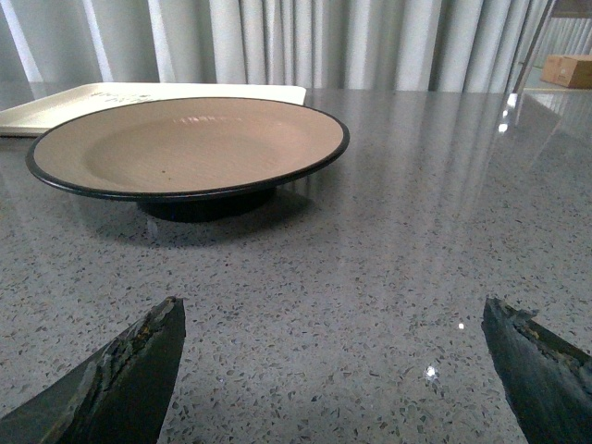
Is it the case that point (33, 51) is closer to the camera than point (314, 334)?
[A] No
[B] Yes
[A] No
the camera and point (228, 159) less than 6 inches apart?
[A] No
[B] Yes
[A] No
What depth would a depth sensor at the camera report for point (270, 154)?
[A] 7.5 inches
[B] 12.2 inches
[B] 12.2 inches
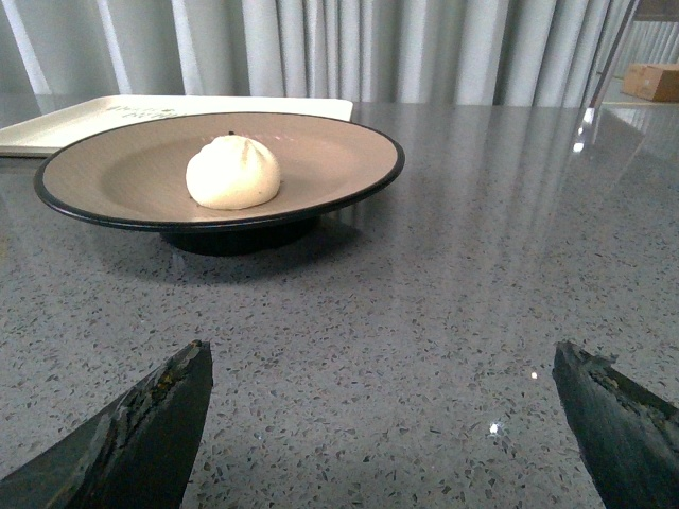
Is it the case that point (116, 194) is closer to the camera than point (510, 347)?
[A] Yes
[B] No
[B] No
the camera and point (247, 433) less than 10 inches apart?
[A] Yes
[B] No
[A] Yes
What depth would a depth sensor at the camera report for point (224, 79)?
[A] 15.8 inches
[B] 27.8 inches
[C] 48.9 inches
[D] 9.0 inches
[B] 27.8 inches
